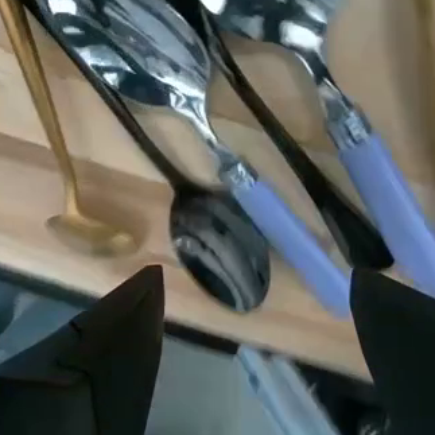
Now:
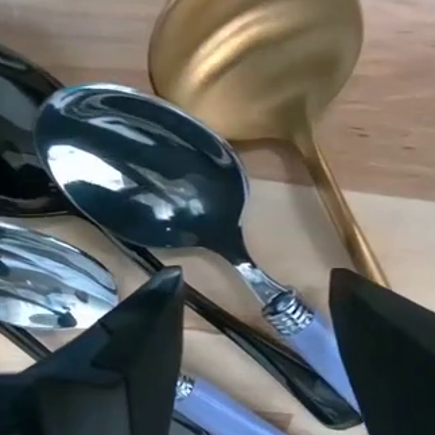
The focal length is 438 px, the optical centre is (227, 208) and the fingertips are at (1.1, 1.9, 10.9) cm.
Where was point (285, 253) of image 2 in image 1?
[362, 65]
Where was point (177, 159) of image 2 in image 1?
out of view
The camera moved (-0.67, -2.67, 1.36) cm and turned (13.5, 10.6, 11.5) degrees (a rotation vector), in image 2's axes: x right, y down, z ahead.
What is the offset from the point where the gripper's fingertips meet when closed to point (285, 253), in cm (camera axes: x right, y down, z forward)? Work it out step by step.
Same point in image 1: (362, 65)
Lens distortion: small
Corrected for the turn = (362, 65) rotated by (-13.5, -10.6, -11.5) degrees = (254, 161)
Disparity in y = 161 - 253 = -92 px
Pixels from centre = 161 - 208 = -47 px
Depth = (focal length · move down - pixels from centre · move ahead) / disparity = (438 · (-2.67) - (-47) · 1.36) / (-92) = (-1169.46 - (-63.92)) / (-92) = -1105.54 / (-92) = 12.0 cm
Right of the camera = (x - centre x) · depth / focal length = (285 - 227) · 12.0 / 438 = 1.6 cm
Down from the camera = (y - centre y) · depth / focal length = (253 - 208) · 12.0 / 438 = 1.2 cm
Offset = (right, down, depth) - fingertips = (1.6, 1.2, 12.0) - (1.1, 1.9, 10.9) = (0.5, -0.7, 1.1) cm
Between the fingers? maybe
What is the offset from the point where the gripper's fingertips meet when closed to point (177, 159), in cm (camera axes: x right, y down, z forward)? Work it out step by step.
Same point in image 1: out of view, so can't triangulate
Depth ≈ 9.0 cm
Right of the camera = (x - centre x) · depth / focal length = (177 - 227) · 9.0 / 438 = -1.0 cm
Down from the camera = (y - centre y) · depth / focal length = (159 - 208) · 9.0 / 438 = -1.0 cm
Offset = (right, down, depth) - fingertips = (-1.0, -1.0, 9.0) - (1.1, 1.9, 10.9) = (-2.1, -2.9, -1.9) cm
Between the fingers? no
